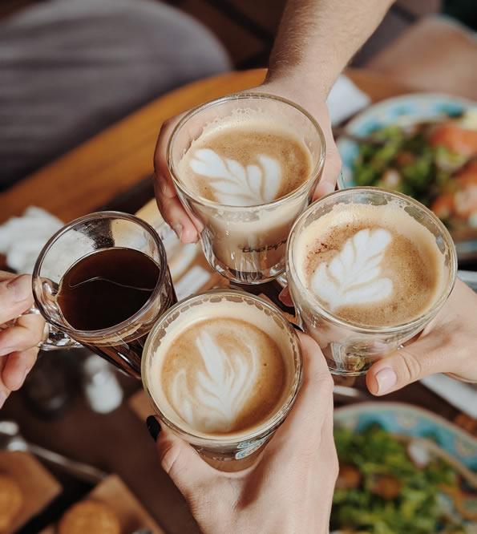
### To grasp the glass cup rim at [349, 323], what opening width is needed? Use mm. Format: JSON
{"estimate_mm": 88}

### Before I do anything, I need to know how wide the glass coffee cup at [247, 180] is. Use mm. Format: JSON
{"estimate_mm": 83}

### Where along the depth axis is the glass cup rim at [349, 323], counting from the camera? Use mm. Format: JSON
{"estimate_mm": 436}

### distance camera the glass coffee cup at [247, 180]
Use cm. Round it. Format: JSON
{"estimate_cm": 49}

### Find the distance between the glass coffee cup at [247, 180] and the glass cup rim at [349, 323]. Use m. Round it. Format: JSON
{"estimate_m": 0.11}

